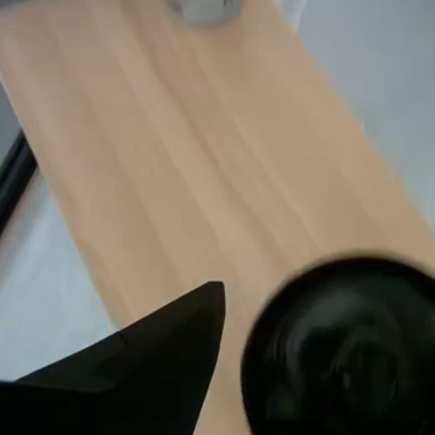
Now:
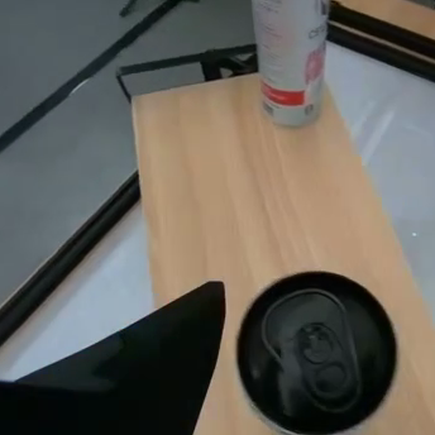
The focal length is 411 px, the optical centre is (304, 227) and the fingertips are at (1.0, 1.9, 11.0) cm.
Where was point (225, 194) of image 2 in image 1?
[149, 136]
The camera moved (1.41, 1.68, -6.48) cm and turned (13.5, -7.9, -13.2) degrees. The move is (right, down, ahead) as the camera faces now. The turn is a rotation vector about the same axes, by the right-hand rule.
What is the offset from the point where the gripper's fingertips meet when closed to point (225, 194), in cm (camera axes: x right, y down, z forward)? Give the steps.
Match in image 1: (149, 136)
Lens distortion: small
With the camera's turn undone = (149, 136) rotated by (-13.5, 7.9, 13.2) degrees = (227, 211)
Disparity in y = 211 - 194 = 17 px
Pixels from centre = 211 - 227 = -16 px
Depth = (focal length * move down - pixels from centre * move ahead) / disparity = (411 * 1.68 - (-16) * (-6.48)) / 17 = (690.48 - 103.68) / 17 = 586.8 / 17 = 34.5 cm
Right of the camera = (x - centre x) * depth / focal length = (225 - 304) * 34.5 / 411 = -6.6 cm
Down from the camera = (y - centre y) * depth / focal length = (194 - 227) * 34.5 / 411 = -2.8 cm
From the fingertips = (right, down, depth) - fingertips = (-6.6, -2.8, 34.5) - (1.0, 1.9, 11.0) = (-7.6, -4.7, 23.5) cm
Would closing now pinch that exact spot? no
